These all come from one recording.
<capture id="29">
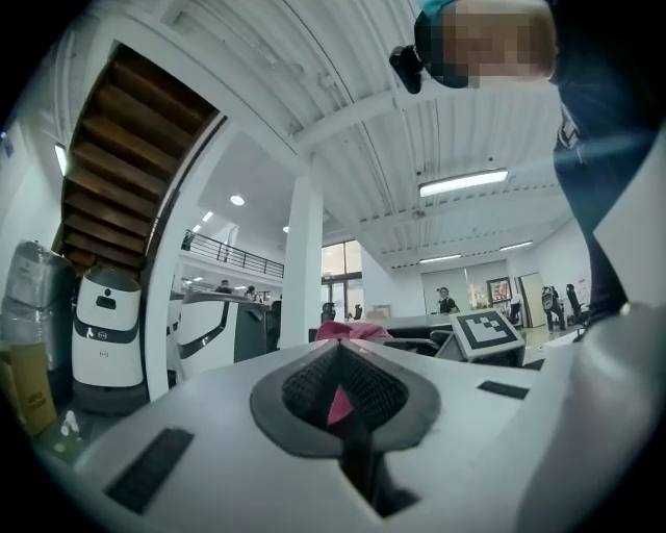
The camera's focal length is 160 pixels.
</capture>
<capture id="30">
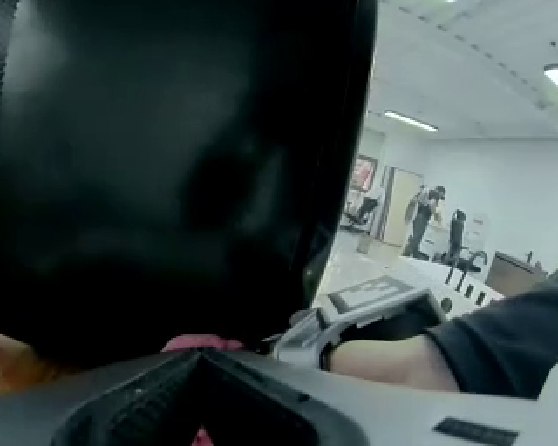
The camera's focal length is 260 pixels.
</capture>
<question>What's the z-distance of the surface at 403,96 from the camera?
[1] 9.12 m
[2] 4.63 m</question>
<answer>[2] 4.63 m</answer>
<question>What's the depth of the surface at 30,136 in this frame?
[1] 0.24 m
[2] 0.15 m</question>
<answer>[2] 0.15 m</answer>
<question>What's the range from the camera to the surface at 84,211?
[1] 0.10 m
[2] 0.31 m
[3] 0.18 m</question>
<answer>[3] 0.18 m</answer>
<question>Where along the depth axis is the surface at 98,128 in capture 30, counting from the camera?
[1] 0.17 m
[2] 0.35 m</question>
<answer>[1] 0.17 m</answer>
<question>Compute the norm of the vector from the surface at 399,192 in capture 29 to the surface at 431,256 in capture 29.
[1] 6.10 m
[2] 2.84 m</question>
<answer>[2] 2.84 m</answer>
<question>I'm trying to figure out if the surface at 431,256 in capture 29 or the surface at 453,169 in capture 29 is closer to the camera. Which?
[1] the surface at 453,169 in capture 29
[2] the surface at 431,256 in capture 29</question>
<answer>[1] the surface at 453,169 in capture 29</answer>
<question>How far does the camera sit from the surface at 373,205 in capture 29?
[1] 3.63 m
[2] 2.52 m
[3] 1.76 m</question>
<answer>[2] 2.52 m</answer>
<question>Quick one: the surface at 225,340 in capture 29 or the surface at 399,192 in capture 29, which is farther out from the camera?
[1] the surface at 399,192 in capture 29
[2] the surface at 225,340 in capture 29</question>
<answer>[1] the surface at 399,192 in capture 29</answer>
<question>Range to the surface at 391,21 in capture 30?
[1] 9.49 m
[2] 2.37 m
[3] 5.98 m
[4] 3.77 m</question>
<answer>[2] 2.37 m</answer>
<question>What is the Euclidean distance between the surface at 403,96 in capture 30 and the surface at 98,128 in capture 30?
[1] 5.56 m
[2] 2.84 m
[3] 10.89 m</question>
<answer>[1] 5.56 m</answer>
